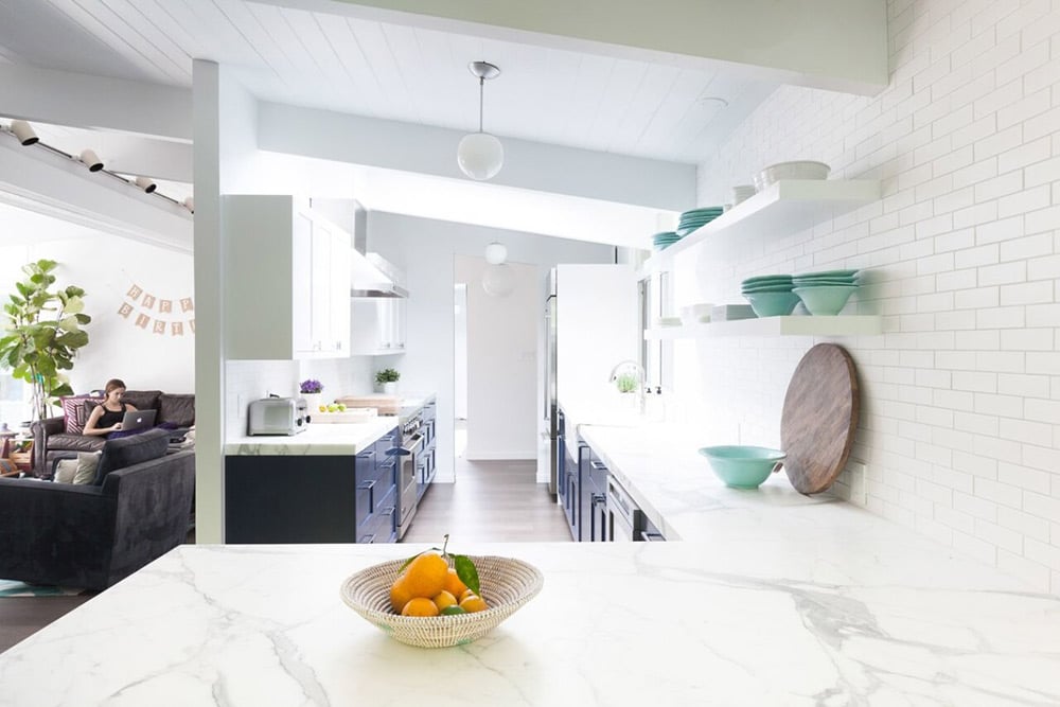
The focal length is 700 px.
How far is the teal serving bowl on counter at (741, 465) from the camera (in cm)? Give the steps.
Endpoints: (700, 454), (784, 454)
Actual size ≈ 29.5 cm
Size in the image = 784 - 700 = 84 px
Depth = focal length · actual size / size in the image = 700 · 29.5 / 84 = 245.8 cm
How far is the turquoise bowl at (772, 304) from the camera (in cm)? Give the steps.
Endpoints: (748, 303), (799, 299)
Actual size ≈ 16.8 cm
Size in the image = √((799 - 748)² + (303 - 299)²) = 51 px
Depth = focal length · actual size / size in the image = 700 · 16.8 / 51 = 230.6 cm
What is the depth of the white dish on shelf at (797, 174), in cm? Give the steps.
Endpoints: (755, 178), (830, 167)
Actual size ≈ 23.3 cm
Size in the image = √((830 - 755)² + (178 - 167)²) = 76 px
Depth = focal length · actual size / size in the image = 700 · 23.3 / 76 = 214.6 cm
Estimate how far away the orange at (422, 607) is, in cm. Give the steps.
Endpoints: (401, 610), (438, 610)
Actual size ≈ 6.4 cm
Size in the image = 438 - 401 = 37 px
Depth = focal length · actual size / size in the image = 700 · 6.4 / 37 = 121.1 cm
